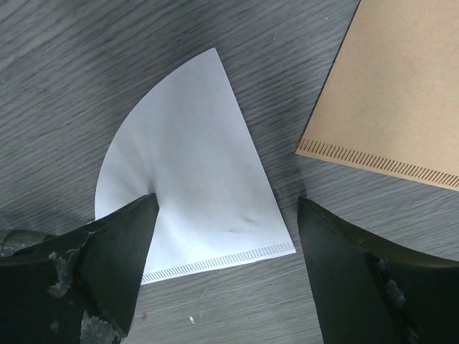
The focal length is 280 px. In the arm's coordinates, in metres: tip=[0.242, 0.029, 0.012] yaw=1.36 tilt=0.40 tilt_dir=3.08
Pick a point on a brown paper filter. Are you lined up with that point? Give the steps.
Brown paper filter: pixel (394, 94)
Going straight down, the gripper lands at: (225, 203)
Error right in the image ≈ 0.074 m
Error up in the image ≈ 0.060 m
Image right, in the arm's axes = (cos(yaw), sin(yaw)) = (cos(1.36), sin(1.36)) = (0.209, 0.978)
Image up, in the arm's axes = (-sin(yaw), cos(yaw)) = (-0.978, 0.209)
Move = error right · image right + error up · image up = 0.074 · (0.209, 0.978) + 0.060 · (-0.978, 0.209) = (-0.043, 0.085) m
Target = tip + move = (0.242, 0.029) + (-0.043, 0.085) = (0.199, 0.114) m
Length of the move = √((-0.043)² + 0.085²) = 0.095 m
Lined up (within 0.02 m)? 0.095 ≥ 0.02, so no
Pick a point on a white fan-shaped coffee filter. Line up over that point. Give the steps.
White fan-shaped coffee filter: pixel (190, 173)
Going straight down, the gripper lands at: (225, 203)
Error right in the image ≈ -0.017 m
Error up in the image ≈ 0.019 m
Image right, in the arm's axes = (cos(yaw), sin(yaw)) = (cos(1.36), sin(1.36)) = (0.209, 0.978)
Image up, in the arm's axes = (-sin(yaw), cos(yaw)) = (-0.978, 0.209)
Move = error right · image right + error up · image up = -0.017 · (0.209, 0.978) + 0.019 · (-0.978, 0.209) = (-0.022, -0.013) m
Target = tip + move = (0.242, 0.029) + (-0.022, -0.013) = (0.220, 0.016) m
Length of the move = √((-0.022)² + (-0.013)²) = 0.026 m
Already lined up (within 0.02 m)? 0.026 ≥ 0.02, so no
